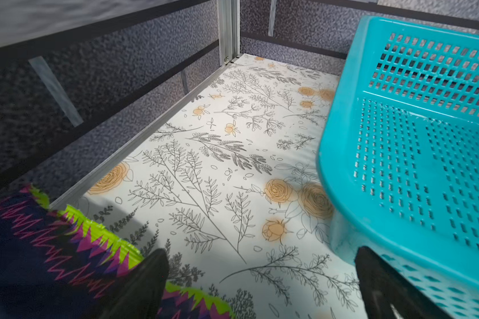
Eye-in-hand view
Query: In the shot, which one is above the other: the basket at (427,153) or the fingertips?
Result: In the shot, the basket at (427,153) is above the fingertips.
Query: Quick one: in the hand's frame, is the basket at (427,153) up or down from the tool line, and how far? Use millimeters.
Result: The up/down offset of the basket at (427,153) from the tool axis, in the gripper frame, is 31 millimeters down.
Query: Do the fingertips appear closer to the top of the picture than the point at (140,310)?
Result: Yes.
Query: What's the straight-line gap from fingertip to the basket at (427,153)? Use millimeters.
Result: 265 millimeters, roughly.
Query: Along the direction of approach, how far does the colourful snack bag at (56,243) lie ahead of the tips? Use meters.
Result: The colourful snack bag at (56,243) is 0.019 meters ahead.
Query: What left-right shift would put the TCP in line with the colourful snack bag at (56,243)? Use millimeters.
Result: 126 millimeters to the left, more or less.
